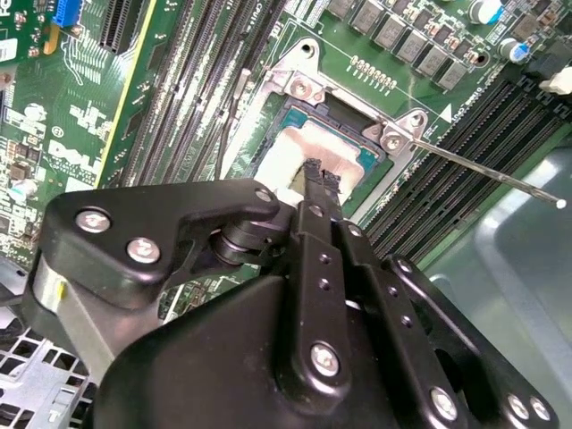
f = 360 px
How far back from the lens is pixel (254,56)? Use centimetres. 14.1 centimetres
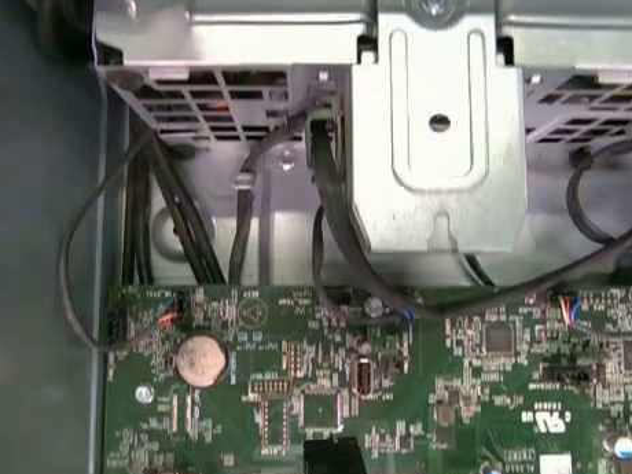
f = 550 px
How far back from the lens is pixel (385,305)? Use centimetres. 22.8 centimetres
